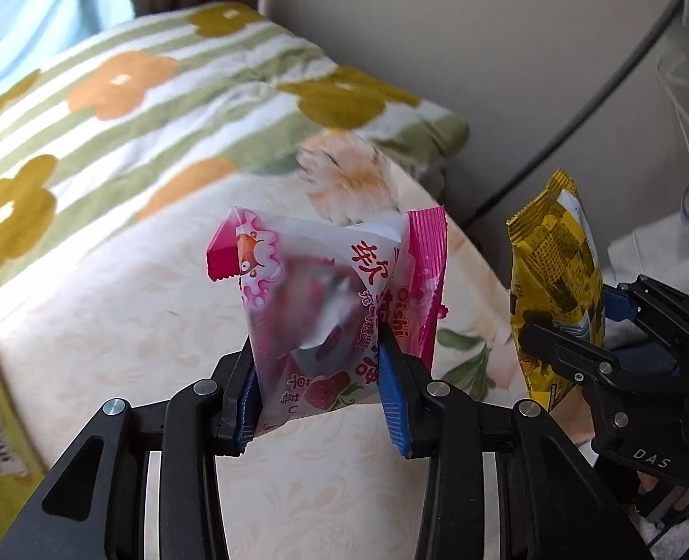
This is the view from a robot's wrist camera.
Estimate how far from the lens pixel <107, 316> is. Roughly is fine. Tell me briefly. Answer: Looking through the camera, pixel <107, 316> is about 183 mm away.
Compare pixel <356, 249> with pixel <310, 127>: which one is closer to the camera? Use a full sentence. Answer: Out of pixel <356, 249> and pixel <310, 127>, closest to the camera is pixel <356, 249>.
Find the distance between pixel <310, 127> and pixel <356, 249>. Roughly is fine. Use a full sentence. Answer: Taking depth into account, pixel <310, 127> and pixel <356, 249> are 426 mm apart.
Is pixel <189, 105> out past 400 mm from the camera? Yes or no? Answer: Yes
